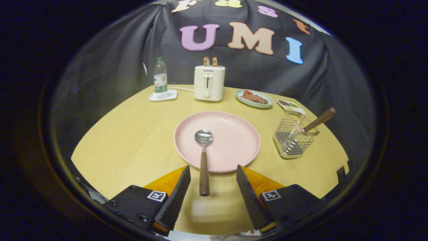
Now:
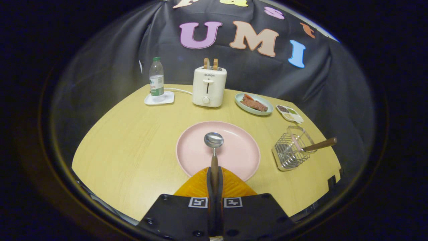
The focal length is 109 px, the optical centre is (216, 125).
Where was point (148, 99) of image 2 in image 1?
[152, 96]
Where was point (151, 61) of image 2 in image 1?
[155, 62]
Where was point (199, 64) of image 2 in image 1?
[200, 63]
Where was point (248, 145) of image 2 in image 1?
[248, 132]
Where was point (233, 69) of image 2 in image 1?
[233, 68]
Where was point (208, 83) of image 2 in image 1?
[207, 78]
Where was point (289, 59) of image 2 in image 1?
[287, 56]
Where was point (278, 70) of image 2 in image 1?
[277, 67]
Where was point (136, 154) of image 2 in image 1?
[137, 141]
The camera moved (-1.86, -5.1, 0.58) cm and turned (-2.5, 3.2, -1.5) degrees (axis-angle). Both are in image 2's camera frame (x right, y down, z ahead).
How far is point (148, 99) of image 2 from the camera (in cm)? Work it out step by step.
Match in image 1: (152, 96)
Lens distortion: too large to triangulate
Depth by eye ≈ 42.7 cm
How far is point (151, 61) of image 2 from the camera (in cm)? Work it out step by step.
Match in image 1: (155, 62)
Lens distortion: too large to triangulate
Depth by eye ≈ 56.4 cm
